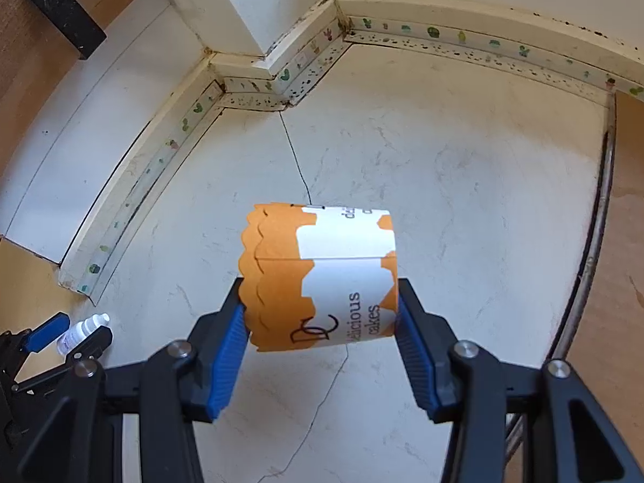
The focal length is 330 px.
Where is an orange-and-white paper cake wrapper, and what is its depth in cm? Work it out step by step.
Location: (320, 276)
Opposite edges: (242, 277), (397, 277)
Size in the image = 397 - 242 = 155 px
Real size ≈ 5.0 cm
Depth = focal length · real size / size in the image = 330 · 5.0 / 155 = 10.6 cm
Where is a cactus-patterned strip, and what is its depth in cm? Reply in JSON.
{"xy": [482, 42], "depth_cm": 22.4}
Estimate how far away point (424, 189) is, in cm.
19.7
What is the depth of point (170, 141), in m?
0.294
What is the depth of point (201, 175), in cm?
27.5
